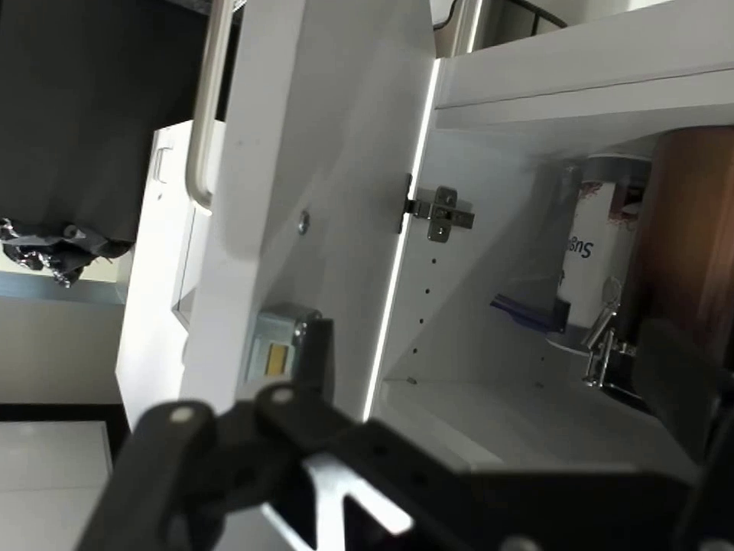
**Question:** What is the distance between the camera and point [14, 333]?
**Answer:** Approximately 267.3 centimetres.

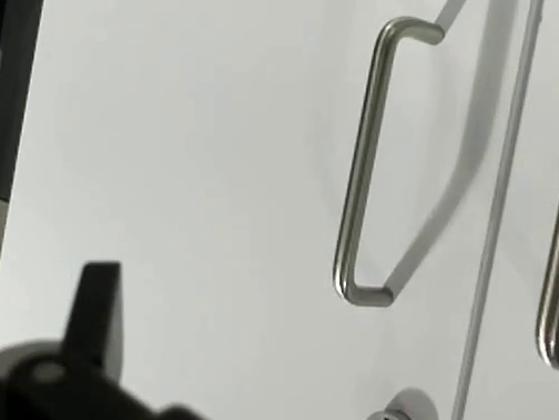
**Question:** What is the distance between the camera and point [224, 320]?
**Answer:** Approximately 40.1 centimetres.

